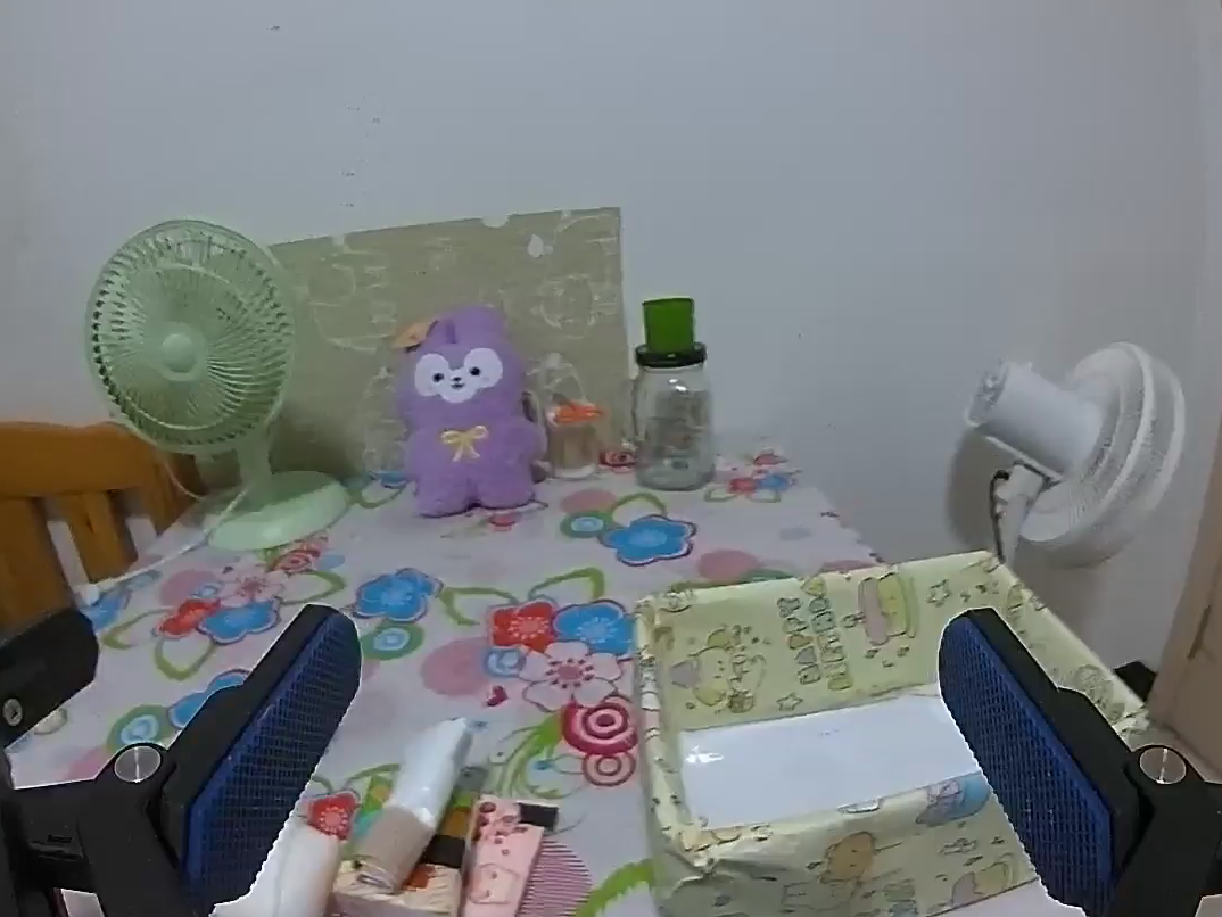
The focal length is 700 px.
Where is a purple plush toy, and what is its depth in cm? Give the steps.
Position in the image: (472, 442)
Opposite edges: (402, 417), (523, 403)
Span in the image = √((523 − 402)² + (417 − 403)²) = 122 px
Physical span ≈ 12.7 cm
Depth = focal length × physical span ÷ span in the image = 700 × 12.7 ÷ 122 = 72.9 cm
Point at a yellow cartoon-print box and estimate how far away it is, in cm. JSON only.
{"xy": [782, 647], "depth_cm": 34.1}
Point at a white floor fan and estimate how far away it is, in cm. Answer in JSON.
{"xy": [1092, 442], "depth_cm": 70.5}
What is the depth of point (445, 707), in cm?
39.8
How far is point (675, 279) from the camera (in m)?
0.792
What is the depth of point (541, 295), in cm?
77.5
